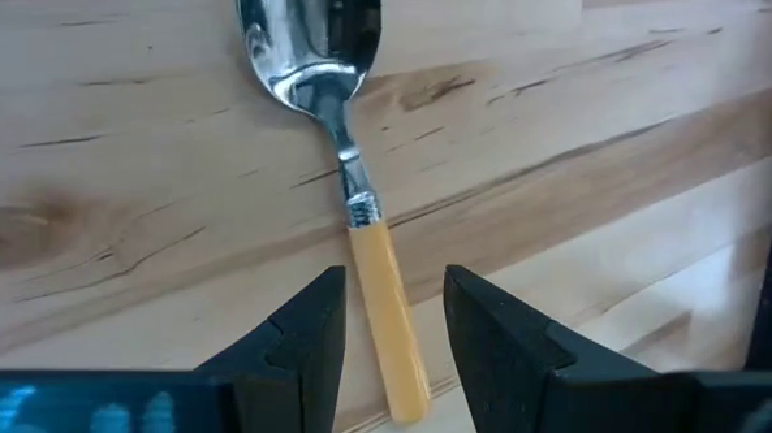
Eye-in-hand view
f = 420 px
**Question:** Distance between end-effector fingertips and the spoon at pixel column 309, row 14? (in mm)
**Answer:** 79 mm

